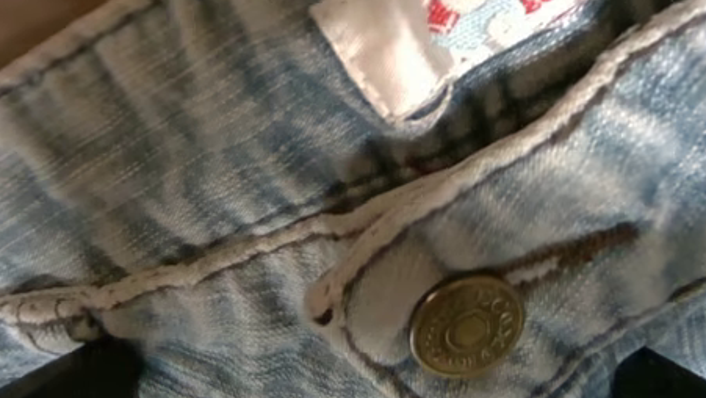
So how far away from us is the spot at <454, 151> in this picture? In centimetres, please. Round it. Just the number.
8

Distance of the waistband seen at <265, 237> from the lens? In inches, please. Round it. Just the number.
3

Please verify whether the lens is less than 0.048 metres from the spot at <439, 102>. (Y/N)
N

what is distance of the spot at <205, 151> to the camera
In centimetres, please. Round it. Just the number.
8

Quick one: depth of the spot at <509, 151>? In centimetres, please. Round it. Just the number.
8

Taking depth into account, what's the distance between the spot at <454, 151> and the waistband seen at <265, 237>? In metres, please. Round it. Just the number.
0.03

